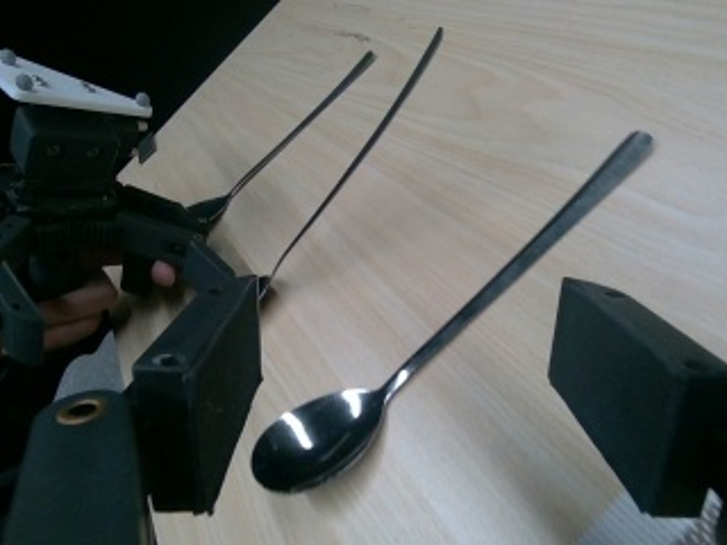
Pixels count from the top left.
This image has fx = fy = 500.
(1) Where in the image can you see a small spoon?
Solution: x=330, y=430
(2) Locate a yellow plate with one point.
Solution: Not visible
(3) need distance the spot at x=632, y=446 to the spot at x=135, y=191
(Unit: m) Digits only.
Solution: 0.280
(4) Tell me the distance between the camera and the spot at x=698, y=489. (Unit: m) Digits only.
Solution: 0.068
